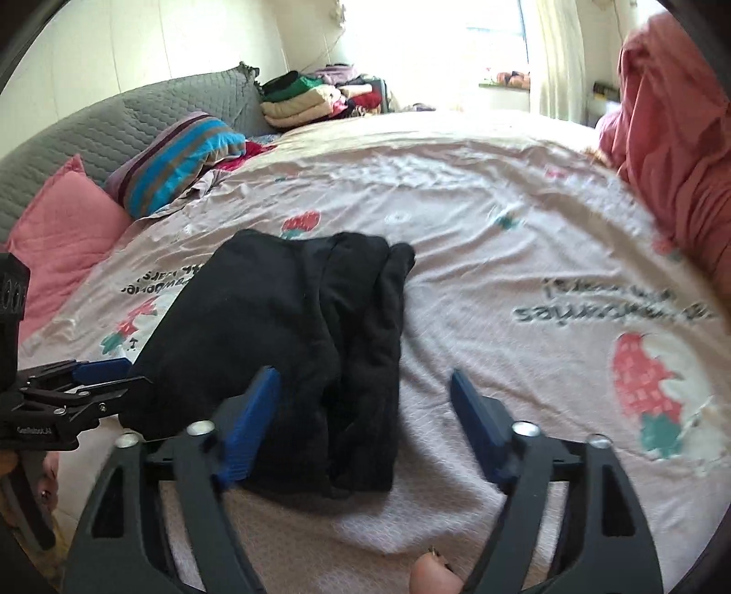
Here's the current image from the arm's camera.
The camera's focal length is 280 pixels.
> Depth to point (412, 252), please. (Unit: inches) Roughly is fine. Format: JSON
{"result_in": 9}
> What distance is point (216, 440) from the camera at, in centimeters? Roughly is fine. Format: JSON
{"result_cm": 7}
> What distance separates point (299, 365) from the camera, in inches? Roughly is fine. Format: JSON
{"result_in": 6}
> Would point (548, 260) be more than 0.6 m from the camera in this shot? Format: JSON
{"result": false}
